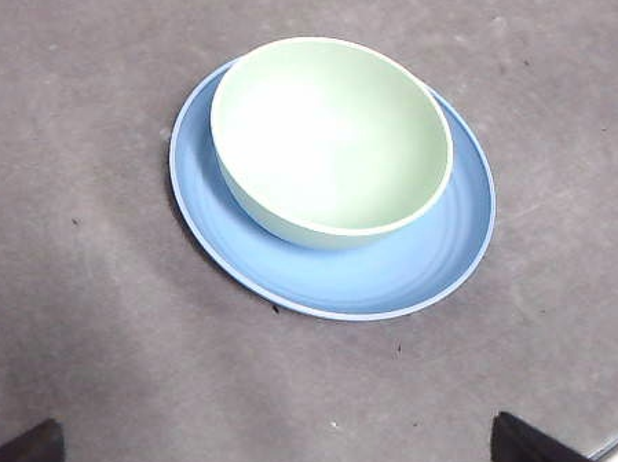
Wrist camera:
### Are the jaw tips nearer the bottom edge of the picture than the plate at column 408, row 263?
yes

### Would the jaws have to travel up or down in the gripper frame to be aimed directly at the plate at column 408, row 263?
down

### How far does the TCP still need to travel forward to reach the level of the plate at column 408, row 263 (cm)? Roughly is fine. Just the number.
25

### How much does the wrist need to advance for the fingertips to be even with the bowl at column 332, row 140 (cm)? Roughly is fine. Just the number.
31

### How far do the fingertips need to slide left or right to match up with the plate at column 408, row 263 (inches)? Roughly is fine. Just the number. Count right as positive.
3

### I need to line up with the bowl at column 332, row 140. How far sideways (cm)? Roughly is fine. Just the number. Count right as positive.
3

